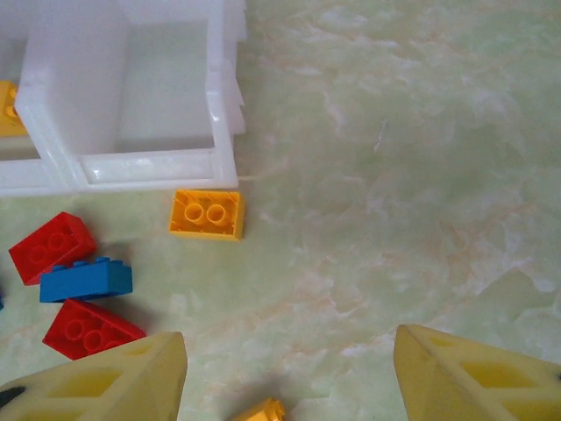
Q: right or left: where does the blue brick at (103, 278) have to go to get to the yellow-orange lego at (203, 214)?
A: Right
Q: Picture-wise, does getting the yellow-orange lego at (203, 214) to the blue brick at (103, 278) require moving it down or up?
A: Down
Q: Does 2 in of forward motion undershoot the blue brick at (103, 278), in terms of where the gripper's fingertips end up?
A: Yes
